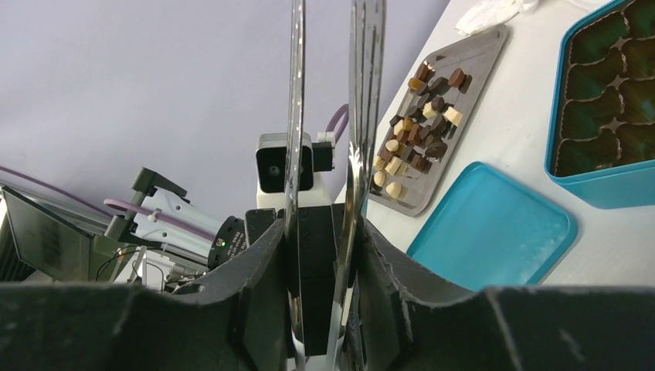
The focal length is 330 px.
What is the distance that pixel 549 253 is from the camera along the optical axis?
1.039ft

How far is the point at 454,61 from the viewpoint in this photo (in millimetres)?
648

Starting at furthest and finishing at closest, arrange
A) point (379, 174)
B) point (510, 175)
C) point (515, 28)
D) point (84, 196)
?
point (84, 196) → point (379, 174) → point (515, 28) → point (510, 175)

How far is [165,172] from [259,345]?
0.860m

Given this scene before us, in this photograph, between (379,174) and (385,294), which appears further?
(379,174)

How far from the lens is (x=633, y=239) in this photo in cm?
26.4

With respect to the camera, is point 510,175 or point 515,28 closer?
point 510,175

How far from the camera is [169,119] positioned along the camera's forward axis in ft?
2.631

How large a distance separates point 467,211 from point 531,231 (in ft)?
0.330

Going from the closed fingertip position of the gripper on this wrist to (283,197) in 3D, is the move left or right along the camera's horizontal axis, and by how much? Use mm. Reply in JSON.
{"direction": "left", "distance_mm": 31}

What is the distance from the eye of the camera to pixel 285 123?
853 millimetres

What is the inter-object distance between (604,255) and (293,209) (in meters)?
0.291

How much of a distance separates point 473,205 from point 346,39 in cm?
55.6

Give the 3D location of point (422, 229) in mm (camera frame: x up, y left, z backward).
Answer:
(-63, -143, -496)

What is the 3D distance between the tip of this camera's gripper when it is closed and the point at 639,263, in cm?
26.7

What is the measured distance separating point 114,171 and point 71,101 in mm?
179

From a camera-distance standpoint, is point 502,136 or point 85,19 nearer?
point 502,136

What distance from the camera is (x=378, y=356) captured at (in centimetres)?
8.4

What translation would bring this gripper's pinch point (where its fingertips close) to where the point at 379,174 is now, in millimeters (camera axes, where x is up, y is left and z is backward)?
(43, -115, -555)

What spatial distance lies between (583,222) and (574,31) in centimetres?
19.2

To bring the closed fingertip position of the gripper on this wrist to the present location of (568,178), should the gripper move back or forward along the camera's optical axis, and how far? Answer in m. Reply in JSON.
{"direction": "forward", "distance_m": 0.122}

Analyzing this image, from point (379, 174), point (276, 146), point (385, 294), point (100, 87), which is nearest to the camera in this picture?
point (385, 294)

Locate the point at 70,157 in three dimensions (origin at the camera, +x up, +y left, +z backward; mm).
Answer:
(70, 611, -793)

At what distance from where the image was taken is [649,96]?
26.5cm

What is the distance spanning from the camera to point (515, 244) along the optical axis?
0.354 metres

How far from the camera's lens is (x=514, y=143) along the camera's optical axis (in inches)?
16.52

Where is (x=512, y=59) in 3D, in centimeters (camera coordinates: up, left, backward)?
(18.8, -27.7, -49.2)
